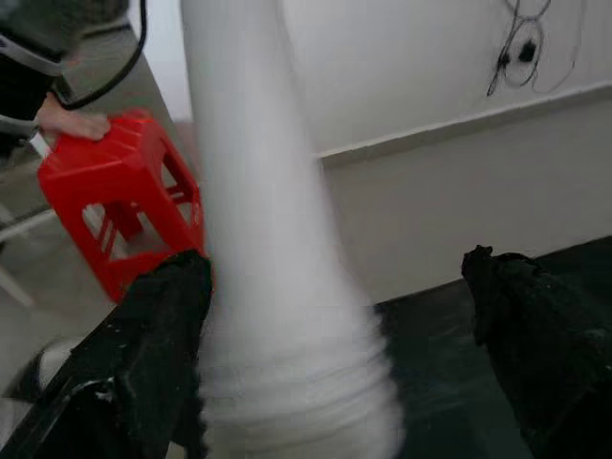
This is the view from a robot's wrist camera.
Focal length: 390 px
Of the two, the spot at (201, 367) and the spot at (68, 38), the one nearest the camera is the spot at (201, 367).
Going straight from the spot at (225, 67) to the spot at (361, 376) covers 9.5 centimeters.
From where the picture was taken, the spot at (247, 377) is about 8.7 centimeters away.
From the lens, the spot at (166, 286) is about 7.8 centimeters away.
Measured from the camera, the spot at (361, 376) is 9.0 centimeters away.
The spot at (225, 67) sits 11.7 centimeters from the camera.
